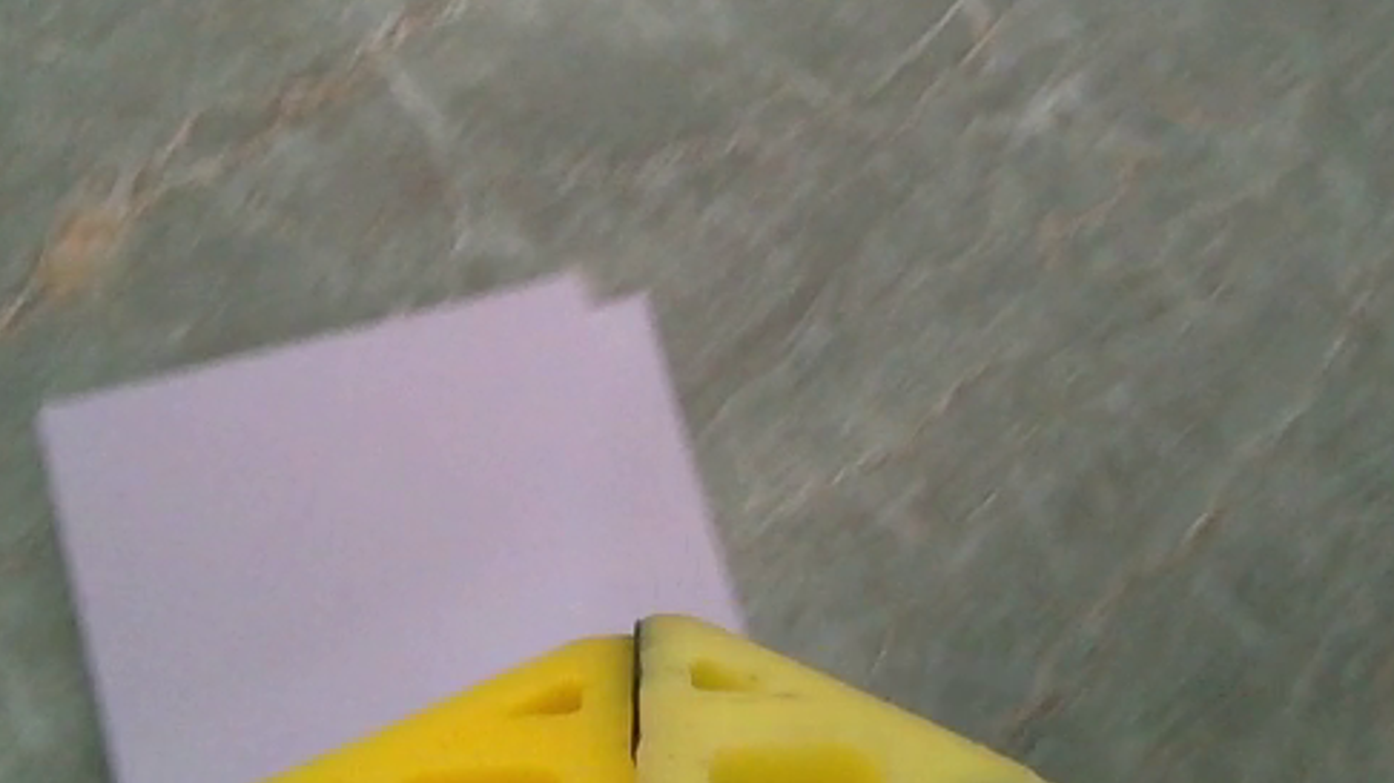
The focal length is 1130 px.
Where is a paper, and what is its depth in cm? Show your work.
Position in the image: (328, 532)
Endpoints: (83, 636), (694, 477)
Size in pixels = sqrt((694 - 83)^2 + (636 - 477)^2) = 631 px
Physical size: about 10.1 cm
Depth = focal length * physical size / size in pixels = 1130 * 10.1 / 631 = 18.1 cm
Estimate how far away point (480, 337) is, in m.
0.200
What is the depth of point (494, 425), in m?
0.196
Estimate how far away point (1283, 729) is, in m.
0.231
